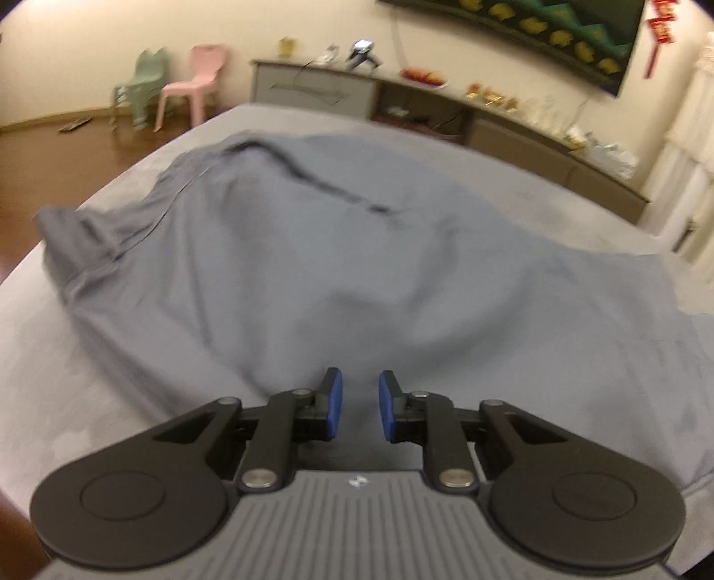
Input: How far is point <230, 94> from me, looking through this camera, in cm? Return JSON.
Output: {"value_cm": 169}
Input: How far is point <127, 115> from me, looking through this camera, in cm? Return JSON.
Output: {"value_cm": 163}
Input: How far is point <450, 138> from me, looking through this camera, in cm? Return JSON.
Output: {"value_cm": 148}
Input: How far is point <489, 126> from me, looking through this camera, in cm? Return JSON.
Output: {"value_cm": 132}
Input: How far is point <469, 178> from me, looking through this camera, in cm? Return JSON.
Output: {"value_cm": 49}
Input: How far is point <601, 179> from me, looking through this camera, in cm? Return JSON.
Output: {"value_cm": 134}
